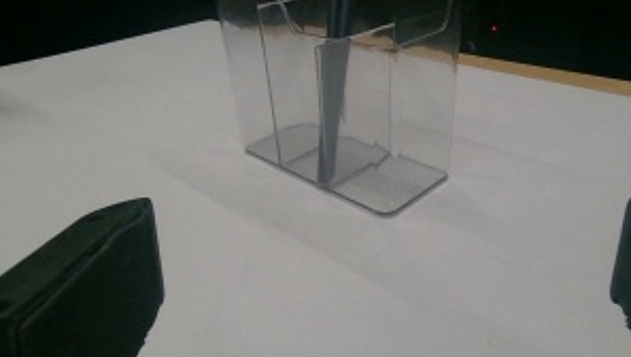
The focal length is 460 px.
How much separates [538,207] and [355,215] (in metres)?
0.09

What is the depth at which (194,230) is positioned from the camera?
240 millimetres

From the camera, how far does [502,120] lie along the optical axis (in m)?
0.32

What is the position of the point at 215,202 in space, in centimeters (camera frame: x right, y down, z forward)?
(-5.5, 1.4, 26.1)

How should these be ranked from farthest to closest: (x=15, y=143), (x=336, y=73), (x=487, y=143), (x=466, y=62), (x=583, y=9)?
(x=583, y=9) > (x=466, y=62) > (x=15, y=143) > (x=487, y=143) > (x=336, y=73)

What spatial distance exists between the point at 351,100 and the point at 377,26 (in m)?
0.07

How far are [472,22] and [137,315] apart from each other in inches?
79.85

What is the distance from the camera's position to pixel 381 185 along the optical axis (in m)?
0.23

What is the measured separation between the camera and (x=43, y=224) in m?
0.26

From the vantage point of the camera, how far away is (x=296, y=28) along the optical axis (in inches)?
8.75

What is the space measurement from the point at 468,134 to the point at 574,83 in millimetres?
197

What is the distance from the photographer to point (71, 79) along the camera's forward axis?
0.49 metres

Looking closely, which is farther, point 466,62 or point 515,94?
point 466,62

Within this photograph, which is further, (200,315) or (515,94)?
(515,94)

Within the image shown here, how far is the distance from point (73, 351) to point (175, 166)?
0.25 meters

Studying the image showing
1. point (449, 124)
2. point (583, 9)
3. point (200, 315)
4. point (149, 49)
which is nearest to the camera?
point (200, 315)

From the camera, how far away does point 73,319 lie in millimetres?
64

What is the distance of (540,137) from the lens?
297 millimetres

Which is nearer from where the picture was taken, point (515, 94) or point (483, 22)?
point (515, 94)

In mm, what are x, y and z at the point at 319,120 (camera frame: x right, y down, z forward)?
(3, -30, 236)

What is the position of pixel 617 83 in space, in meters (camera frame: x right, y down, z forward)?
(0.284, -0.089, 0.417)

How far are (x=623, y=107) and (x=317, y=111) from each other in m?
0.25

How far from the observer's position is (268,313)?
0.18 m
